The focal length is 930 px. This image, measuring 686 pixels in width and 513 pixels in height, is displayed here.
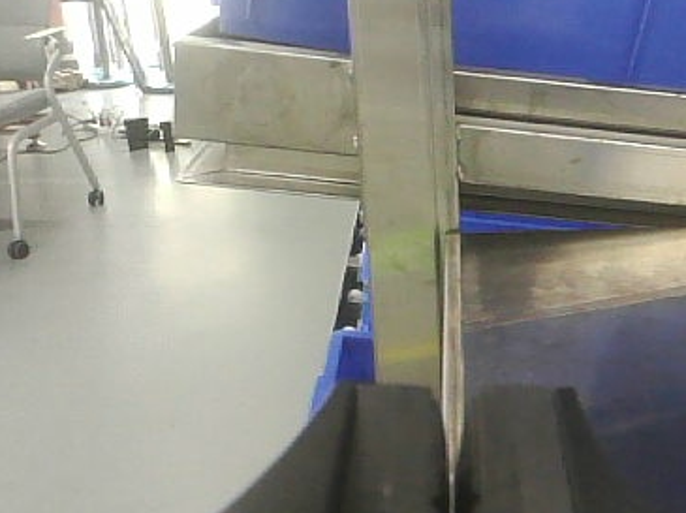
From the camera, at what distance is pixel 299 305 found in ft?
7.039

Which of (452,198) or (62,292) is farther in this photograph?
(62,292)

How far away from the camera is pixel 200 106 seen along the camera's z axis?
2.113ft

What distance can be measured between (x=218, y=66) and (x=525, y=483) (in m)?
0.572

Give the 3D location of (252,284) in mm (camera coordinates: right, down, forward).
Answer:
(-215, 68, 2273)

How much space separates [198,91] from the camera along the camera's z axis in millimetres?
641

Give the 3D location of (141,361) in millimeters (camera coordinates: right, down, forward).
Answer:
(-405, 214, 1953)

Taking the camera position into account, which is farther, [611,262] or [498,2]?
[498,2]

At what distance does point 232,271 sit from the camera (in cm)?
236.1

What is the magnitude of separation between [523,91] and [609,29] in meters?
0.113

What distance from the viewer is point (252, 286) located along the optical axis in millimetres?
2261

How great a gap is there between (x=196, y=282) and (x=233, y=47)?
1715mm

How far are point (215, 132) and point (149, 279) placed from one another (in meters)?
1.761

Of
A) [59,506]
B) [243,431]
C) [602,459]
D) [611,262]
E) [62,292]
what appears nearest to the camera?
[602,459]

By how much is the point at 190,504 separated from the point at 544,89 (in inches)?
42.18

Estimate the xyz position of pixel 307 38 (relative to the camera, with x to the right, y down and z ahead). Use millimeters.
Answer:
(-25, -153, 660)

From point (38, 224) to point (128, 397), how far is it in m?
1.149

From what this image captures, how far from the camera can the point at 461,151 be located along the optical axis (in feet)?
1.952

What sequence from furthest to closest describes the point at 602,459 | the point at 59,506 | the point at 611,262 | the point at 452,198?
the point at 59,506, the point at 452,198, the point at 611,262, the point at 602,459

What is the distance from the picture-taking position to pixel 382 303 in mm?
623

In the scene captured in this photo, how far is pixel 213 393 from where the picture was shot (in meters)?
1.802

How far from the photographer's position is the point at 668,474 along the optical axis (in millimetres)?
349
